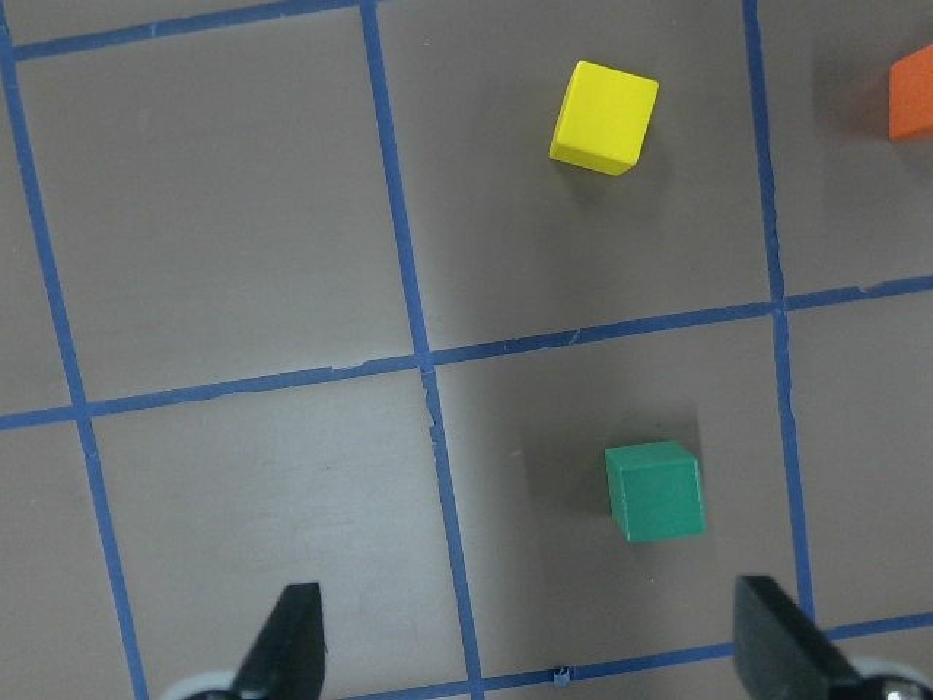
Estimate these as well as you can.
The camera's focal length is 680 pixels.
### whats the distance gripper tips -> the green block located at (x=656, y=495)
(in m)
0.27 m.

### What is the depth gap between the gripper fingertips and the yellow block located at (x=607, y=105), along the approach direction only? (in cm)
25 cm ahead.

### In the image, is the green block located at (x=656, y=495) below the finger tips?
No.

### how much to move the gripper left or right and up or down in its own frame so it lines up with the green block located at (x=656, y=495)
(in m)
It's 0.10 m to the right and 0.06 m down in the gripper's frame.

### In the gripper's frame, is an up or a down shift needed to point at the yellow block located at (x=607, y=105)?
It's up in the gripper's frame.

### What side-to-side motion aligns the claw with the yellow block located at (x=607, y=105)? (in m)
Estimate: 0.06 m to the right.

